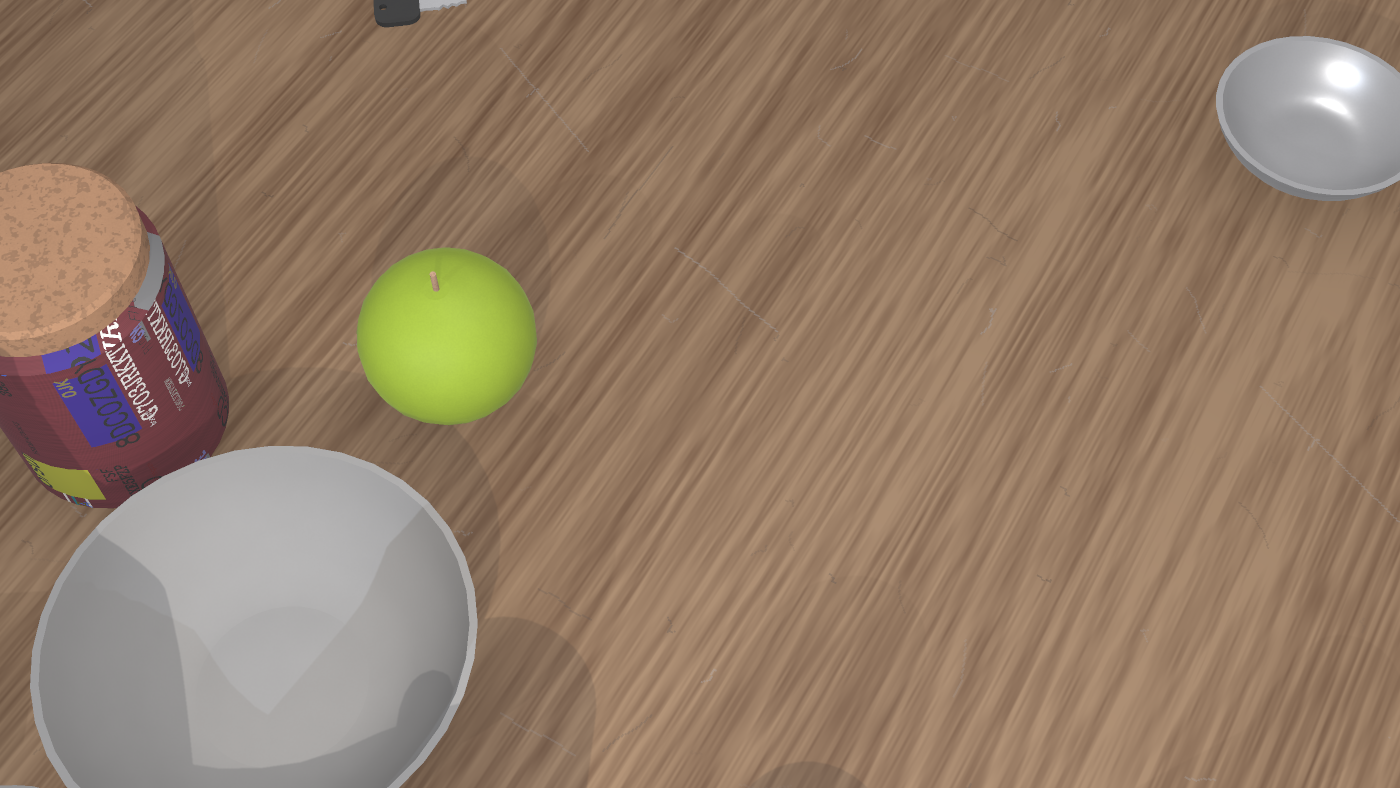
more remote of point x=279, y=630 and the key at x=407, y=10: The key at x=407, y=10.
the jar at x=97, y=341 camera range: 61.2 cm.
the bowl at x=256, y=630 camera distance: 66.8 cm.
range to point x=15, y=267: 60.9 cm.
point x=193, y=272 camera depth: 76.4 cm.
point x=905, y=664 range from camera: 66.4 cm.
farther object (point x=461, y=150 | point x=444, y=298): Point x=461, y=150.
